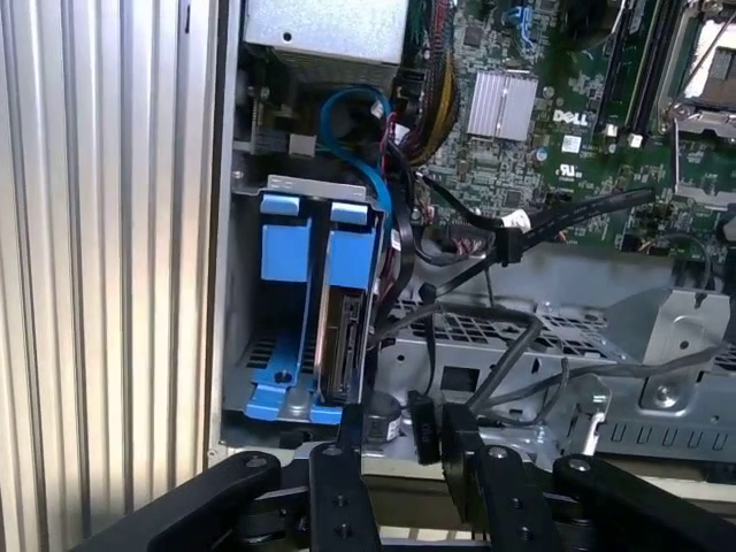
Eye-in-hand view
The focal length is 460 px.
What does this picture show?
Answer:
A black robotic gripper reaches into an open computer case with a green circuit board, cables and blue drive holders, beside a ribbed metal surface.
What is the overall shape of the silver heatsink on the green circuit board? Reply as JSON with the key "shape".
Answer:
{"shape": "rectangular"}
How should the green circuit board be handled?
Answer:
Gently, by its edges, with power off.
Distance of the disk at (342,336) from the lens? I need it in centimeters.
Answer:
22.9 centimetres.
